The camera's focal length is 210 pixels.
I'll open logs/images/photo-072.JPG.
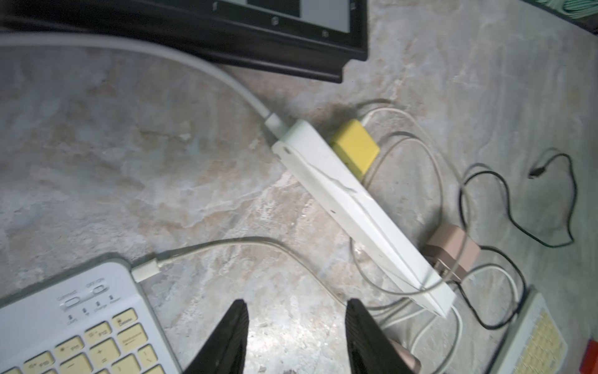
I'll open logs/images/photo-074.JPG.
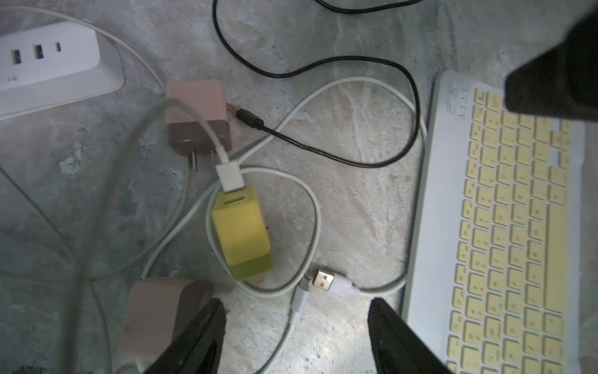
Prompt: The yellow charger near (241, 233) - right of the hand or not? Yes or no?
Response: No.

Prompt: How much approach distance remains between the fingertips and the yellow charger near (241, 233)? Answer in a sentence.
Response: The approach depth from the fingertips to the yellow charger near (241, 233) is about 0.043 m.

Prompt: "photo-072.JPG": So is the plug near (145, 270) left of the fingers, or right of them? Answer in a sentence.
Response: For alignment with the plug near (145, 270), the direction of travel is left.

